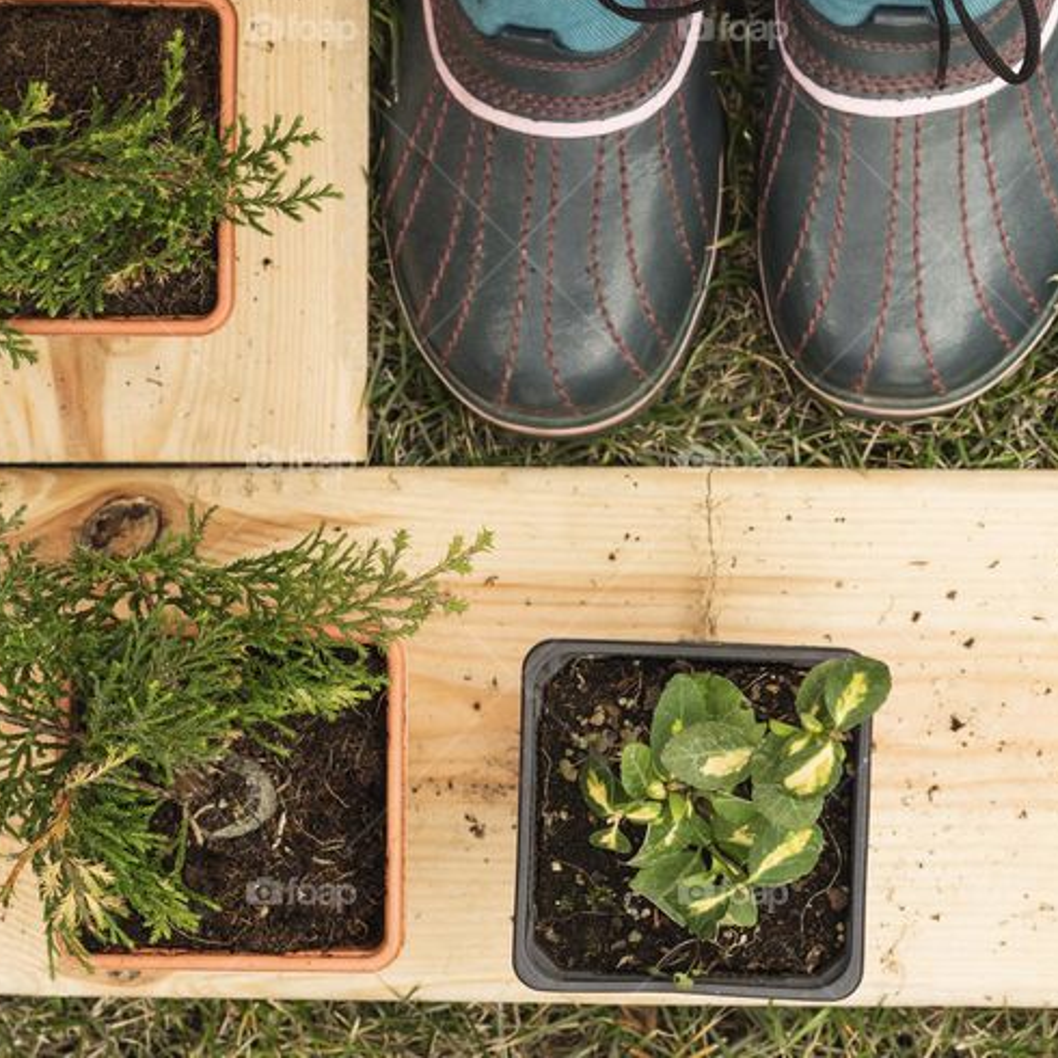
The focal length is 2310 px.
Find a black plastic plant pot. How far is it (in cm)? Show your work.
Location: (603, 877)
Edges: (525, 661), (797, 998)
Span in pixels = sqrt((797 - 525)**2 + (998 - 661)**2) = 433 px
Real span ~ 15.0 cm
Depth = focal length * real span / span in pixels = 2310 * 15.0 / 433 = 80.0 cm
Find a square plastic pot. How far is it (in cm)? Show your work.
Location: (530, 821)
Edges: (534, 648), (806, 998)
Span in pixels = sqrt((806 - 534)**2 + (998 - 648)**2) = 443 px
Real span ~ 15.1 cm
Depth = focal length * real span / span in pixels = 2310 * 15.1 / 443 = 78.7 cm
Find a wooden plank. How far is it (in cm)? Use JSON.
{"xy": [597, 566], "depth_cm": 86.7}
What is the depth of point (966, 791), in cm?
86.4
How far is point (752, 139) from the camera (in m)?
0.910
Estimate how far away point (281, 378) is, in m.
0.879
